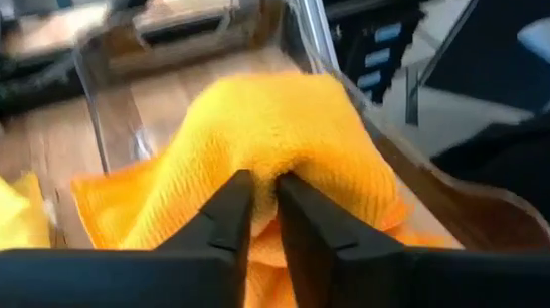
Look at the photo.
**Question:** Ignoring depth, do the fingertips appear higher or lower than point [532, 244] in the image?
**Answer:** The fingertips are higher in the image.

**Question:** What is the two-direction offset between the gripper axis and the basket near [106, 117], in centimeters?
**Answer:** Shift 13.6 centimeters left and 3.9 centimeters down.

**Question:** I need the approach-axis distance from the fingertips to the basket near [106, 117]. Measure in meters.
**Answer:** About 0.197 meters, forward only.

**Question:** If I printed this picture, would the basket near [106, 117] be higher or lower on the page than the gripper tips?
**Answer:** In the picture, the basket near [106, 117] appears higher than the gripper tips.

